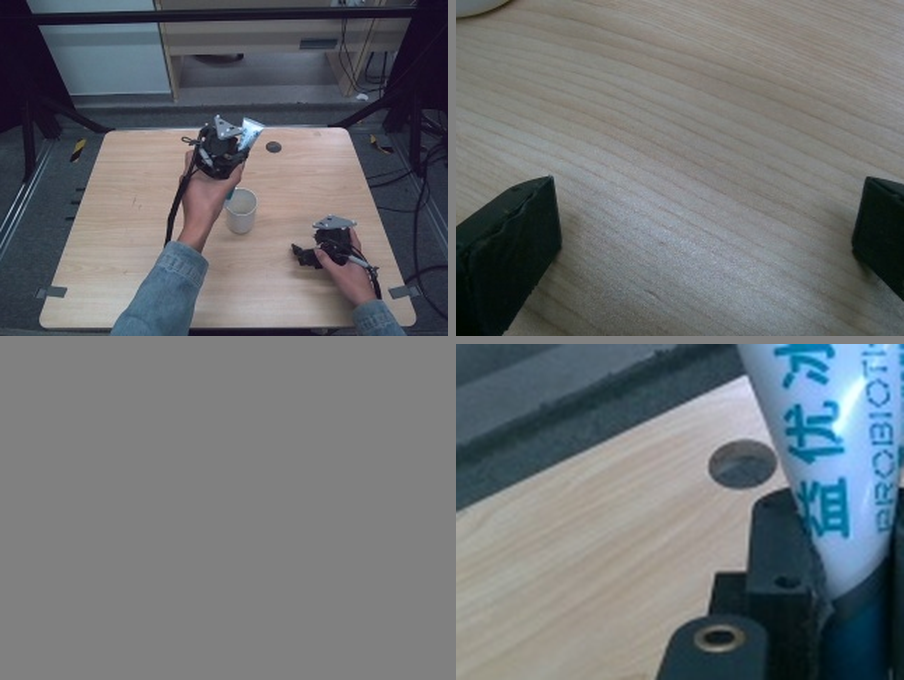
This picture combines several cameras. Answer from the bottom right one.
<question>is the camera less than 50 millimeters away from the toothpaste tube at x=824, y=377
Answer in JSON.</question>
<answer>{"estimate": false}</answer>
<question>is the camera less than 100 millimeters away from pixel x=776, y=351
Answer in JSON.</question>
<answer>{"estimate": true}</answer>
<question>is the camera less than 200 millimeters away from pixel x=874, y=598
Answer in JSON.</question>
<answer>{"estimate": true}</answer>
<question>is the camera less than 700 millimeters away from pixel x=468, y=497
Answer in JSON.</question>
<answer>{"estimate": false}</answer>
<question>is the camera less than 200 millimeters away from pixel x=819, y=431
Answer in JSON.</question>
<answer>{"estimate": true}</answer>
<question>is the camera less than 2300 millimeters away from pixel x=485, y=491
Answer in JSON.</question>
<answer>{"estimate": true}</answer>
